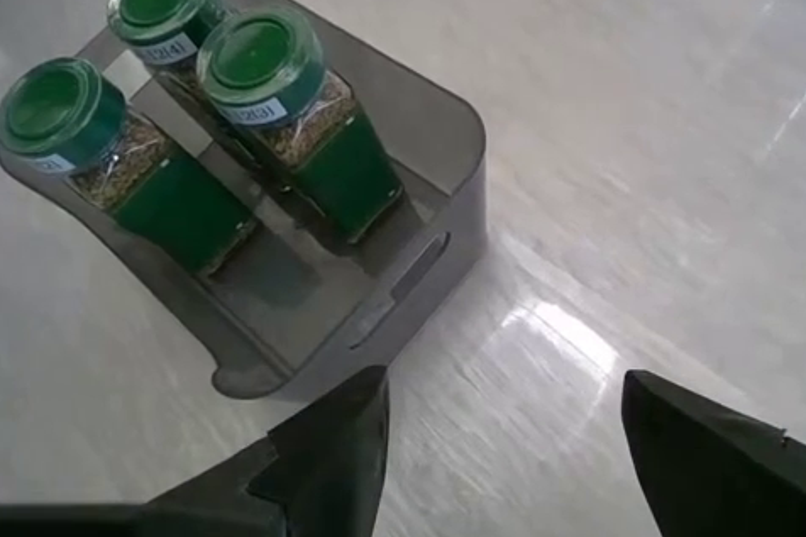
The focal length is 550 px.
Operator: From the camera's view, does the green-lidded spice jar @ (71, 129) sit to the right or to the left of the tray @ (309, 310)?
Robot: Left
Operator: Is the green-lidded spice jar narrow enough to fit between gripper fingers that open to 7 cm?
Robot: Yes
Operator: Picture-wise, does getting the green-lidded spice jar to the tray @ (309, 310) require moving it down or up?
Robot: Down
